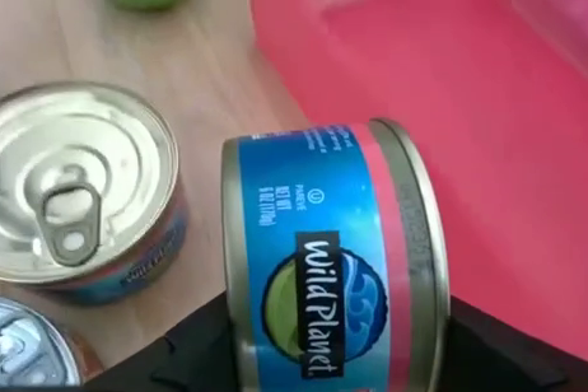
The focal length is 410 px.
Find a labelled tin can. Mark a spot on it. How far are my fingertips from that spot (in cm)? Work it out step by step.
Where the fingertips would meet: pixel (331, 302), depth ≈ 10.9 cm
Labelled tin can: pixel (336, 274), depth ≈ 7.9 cm
Forward = object depth - fingertip depth = 7.9 - 10.9 = -3.0 cm
Right of the fingertips ≈ -0.2 cm
Down from the fingertips ≈ -1.0 cm
Total distance = sqrt(forward^2 + right^2 + down^2) = sqrt((-3.0)^2 + (-0.2)^2 + (-1.0)^2) = 3.2 cm
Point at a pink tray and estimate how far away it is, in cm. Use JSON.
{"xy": [565, 197], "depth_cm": 20.3}
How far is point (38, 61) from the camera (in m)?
0.227
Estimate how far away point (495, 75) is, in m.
0.238
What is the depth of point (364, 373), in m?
0.082
